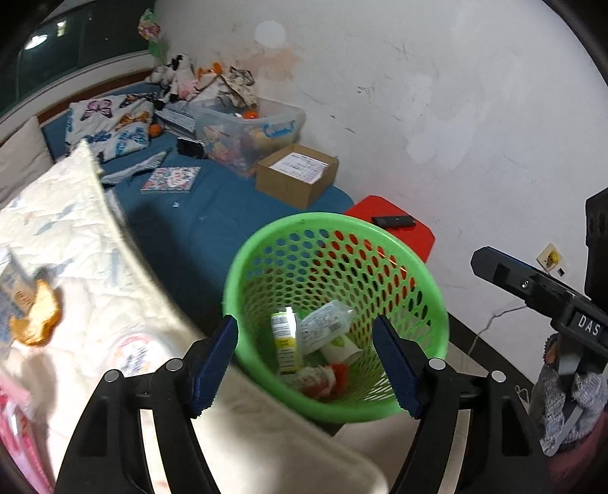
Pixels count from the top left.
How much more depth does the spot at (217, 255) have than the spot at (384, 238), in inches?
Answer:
10
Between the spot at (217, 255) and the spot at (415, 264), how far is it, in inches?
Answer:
19
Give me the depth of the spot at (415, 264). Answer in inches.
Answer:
12
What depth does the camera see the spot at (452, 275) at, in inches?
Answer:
31
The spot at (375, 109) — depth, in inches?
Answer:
26
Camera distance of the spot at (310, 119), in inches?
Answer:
33
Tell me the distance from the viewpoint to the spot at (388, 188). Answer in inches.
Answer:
32
